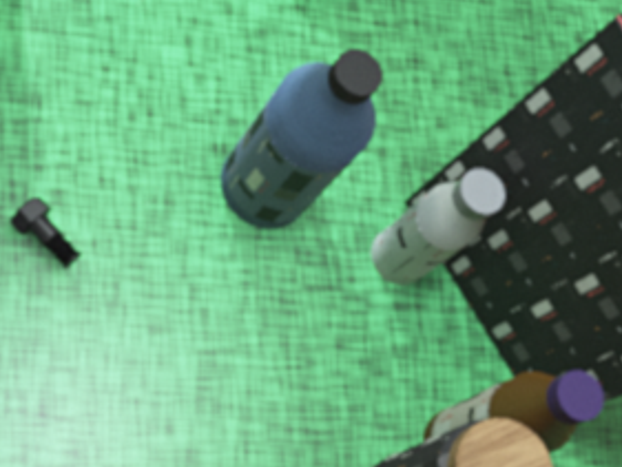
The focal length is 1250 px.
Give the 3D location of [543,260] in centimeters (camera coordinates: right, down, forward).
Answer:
(15.0, 1.8, 83.5)

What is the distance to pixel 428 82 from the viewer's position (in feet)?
3.22

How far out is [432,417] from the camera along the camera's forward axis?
2.905ft

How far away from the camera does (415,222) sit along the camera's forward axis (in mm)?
849

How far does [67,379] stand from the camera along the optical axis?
0.81 metres

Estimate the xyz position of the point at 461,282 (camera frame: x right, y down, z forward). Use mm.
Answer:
(108, 36, 922)

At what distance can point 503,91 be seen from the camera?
100.4 centimetres

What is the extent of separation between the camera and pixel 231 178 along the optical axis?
869mm

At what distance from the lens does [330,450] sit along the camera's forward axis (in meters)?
0.85

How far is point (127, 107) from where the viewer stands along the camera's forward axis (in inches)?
34.95

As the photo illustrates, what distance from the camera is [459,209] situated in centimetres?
81.0
